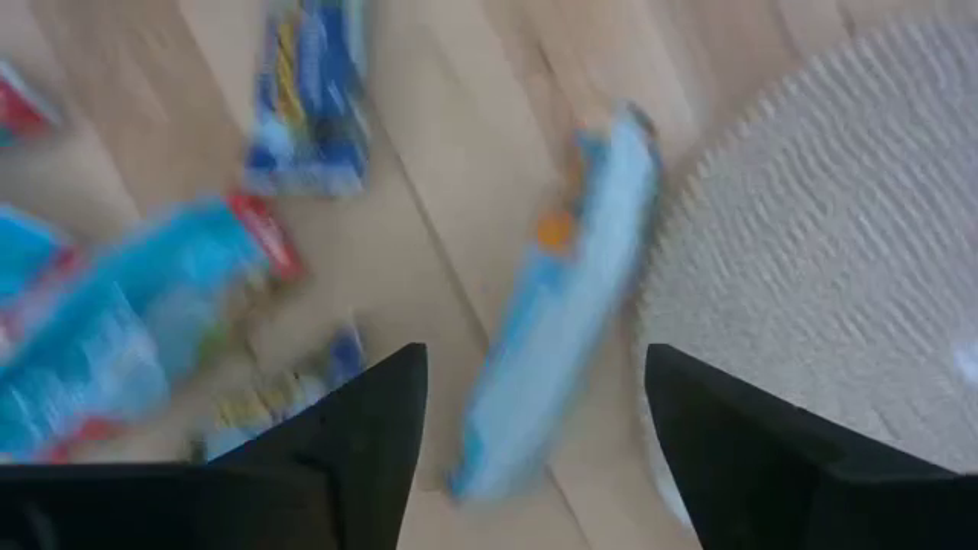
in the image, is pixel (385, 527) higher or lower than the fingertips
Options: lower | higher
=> lower
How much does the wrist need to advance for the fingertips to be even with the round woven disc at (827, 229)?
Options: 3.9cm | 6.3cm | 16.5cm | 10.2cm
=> 3.9cm
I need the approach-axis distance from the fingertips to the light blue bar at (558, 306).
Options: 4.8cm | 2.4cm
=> 2.4cm
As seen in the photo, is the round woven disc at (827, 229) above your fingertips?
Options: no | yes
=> yes
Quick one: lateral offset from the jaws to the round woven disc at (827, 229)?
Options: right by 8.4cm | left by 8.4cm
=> right by 8.4cm
